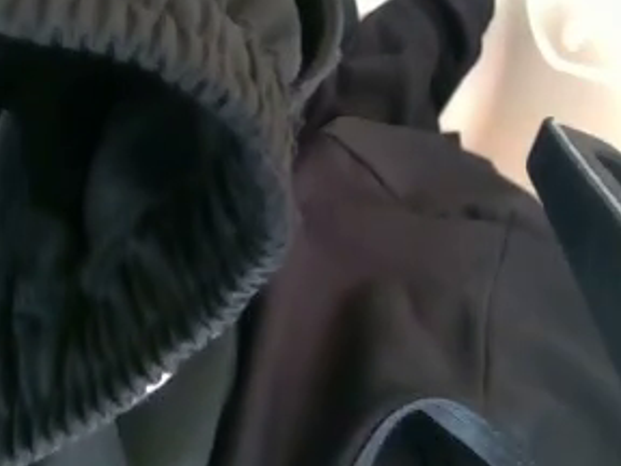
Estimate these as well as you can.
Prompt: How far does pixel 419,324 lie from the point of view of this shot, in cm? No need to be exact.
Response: 29

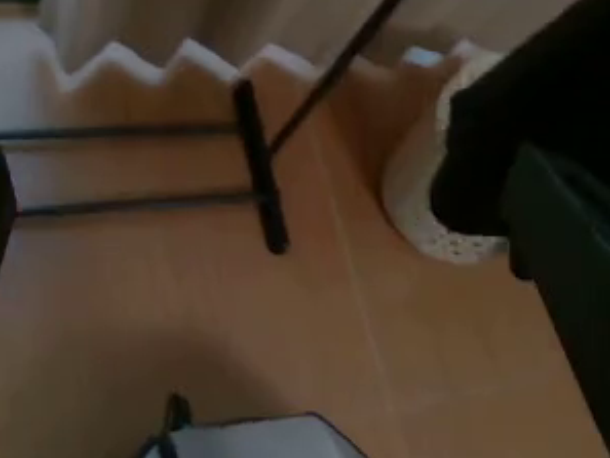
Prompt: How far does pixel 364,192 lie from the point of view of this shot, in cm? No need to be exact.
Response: 158

